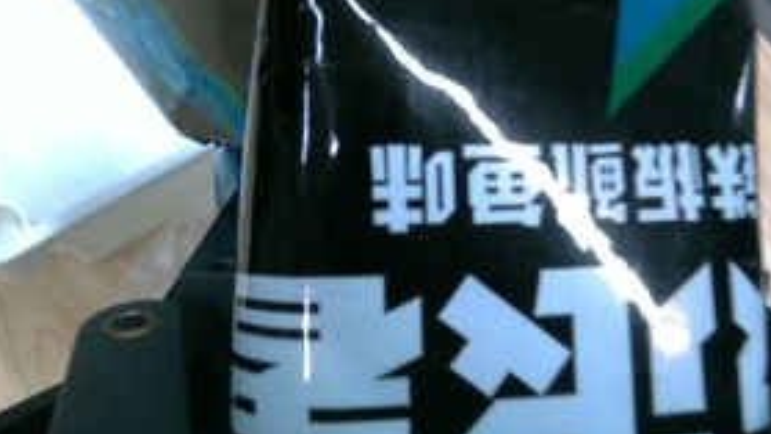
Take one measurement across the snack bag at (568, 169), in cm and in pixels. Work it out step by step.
True size ≈ 5.4 cm
Edges: (245, 179), (756, 164)
Size in pixels = sqrt((756 - 245)^2 + (179 - 164)^2) = 511 px
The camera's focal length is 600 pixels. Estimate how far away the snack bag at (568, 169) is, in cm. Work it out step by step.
Depth = focal length * true size / size in pixels = 600 * 5.4 / 511 = 6.3 cm
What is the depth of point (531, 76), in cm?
6.2
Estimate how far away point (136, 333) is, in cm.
7.3
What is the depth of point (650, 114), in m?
0.062
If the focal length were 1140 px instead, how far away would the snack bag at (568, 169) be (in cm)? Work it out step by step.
Depth = focal length * true size / size in pixels = 1140 * 5.4 / 511 = 12.0 cm
